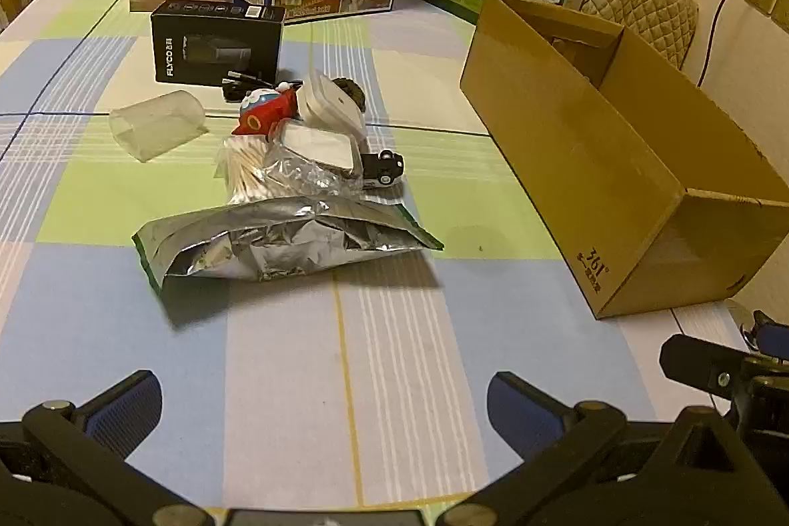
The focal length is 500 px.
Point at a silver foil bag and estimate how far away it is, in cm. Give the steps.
Pixel: (281, 237)
Edge pixels: (141, 257), (413, 219)
Apparent span = sqrt((413 - 141)**2 + (257 - 219)**2) = 275 px
Actual span ~ 17.2 cm
Distance from the camera = focal length * actual span / apparent span = 500 * 17.2 / 275 = 31.3 cm
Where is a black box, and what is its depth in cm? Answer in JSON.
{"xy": [203, 41], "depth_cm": 43.9}
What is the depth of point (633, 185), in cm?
28.8
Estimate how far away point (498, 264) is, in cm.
36.7
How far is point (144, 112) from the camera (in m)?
0.412
